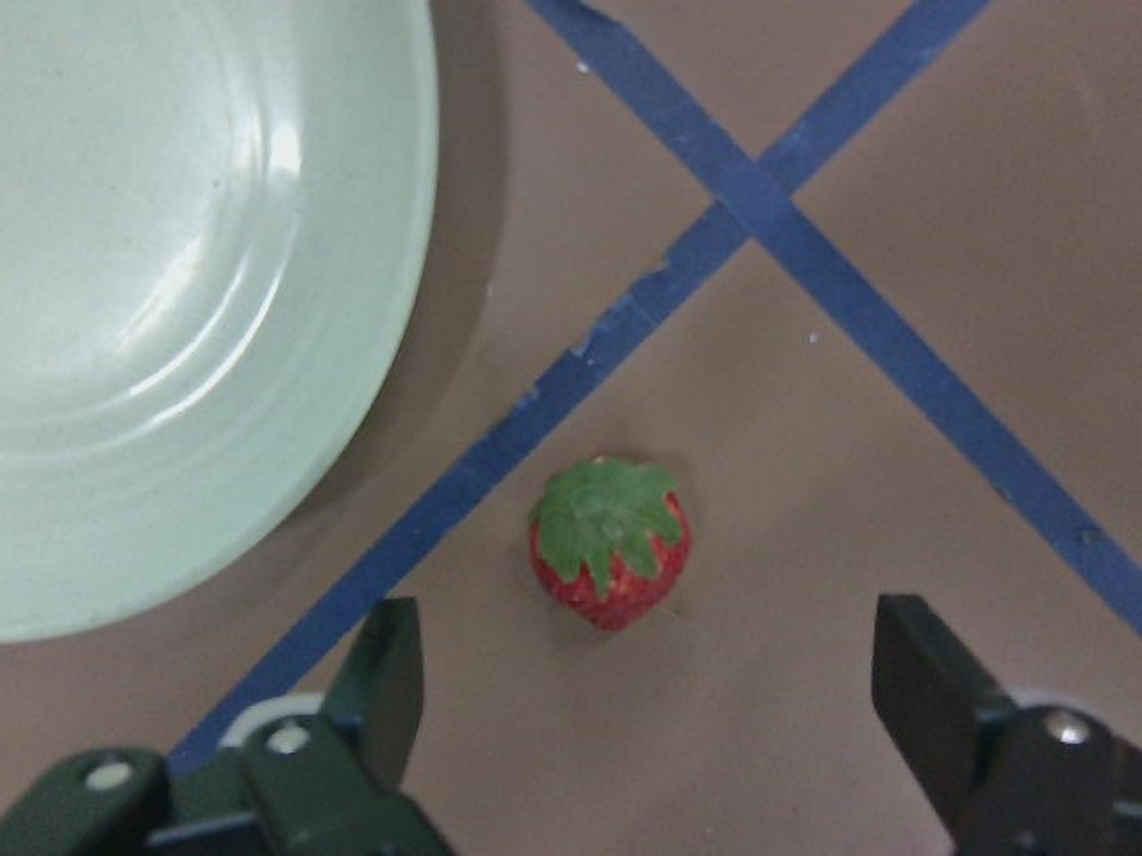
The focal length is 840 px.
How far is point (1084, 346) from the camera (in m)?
0.163
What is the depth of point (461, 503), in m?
0.177
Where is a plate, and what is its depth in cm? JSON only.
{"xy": [220, 161], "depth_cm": 15.6}
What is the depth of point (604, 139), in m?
0.158
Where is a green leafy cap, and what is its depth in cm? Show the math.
Pixel: (604, 507)
Edge pixels: (573, 579), (640, 466)
Apparent size = sqrt((640 - 573)^2 + (579 - 466)^2) = 131 px
Physical size: about 2.5 cm
Distance from the camera = focal length * physical size / apparent size = 840 * 2.5 / 131 = 16.0 cm
